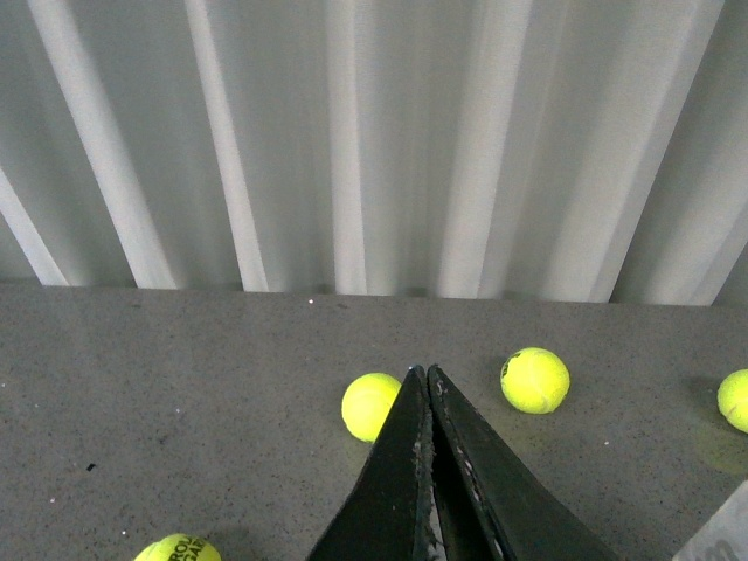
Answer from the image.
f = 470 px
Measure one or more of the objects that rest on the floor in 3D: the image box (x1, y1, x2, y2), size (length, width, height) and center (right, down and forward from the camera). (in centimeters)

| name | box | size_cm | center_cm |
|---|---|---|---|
| yellow tennis ball | [501, 347, 570, 414] | [6.5, 5.0, 6.2] | [16.8, 11.6, 49.1] |

